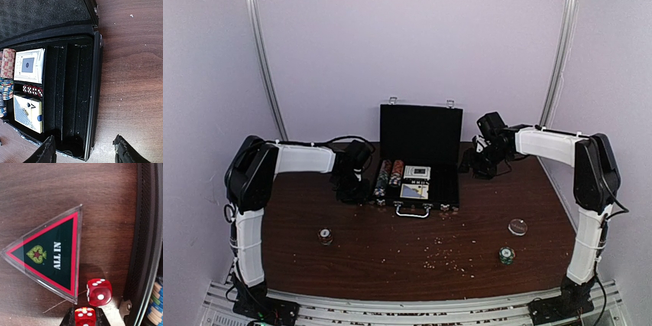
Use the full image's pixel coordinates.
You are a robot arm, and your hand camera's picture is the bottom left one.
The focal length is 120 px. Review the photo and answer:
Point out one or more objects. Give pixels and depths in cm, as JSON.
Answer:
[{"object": "red die", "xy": [84, 318], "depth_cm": 8.1}]

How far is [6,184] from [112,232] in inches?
3.68

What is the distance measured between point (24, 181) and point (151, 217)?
0.304 feet

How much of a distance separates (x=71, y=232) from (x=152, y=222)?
5.2 centimetres

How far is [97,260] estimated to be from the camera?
0.09 m

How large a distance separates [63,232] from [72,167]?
0.05 m

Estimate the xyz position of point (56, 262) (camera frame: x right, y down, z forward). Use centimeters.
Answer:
(-1.7, 1.2, 8.4)

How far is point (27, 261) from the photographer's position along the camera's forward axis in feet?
0.27

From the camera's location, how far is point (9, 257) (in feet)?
0.27

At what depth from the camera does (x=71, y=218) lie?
8.1 cm

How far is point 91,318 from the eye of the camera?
0.08 m

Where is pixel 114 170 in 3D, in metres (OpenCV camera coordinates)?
(0.026, -0.059, 0.084)

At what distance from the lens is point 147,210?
0.231ft

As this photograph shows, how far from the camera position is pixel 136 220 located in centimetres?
8.5

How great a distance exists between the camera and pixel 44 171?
3.18 inches
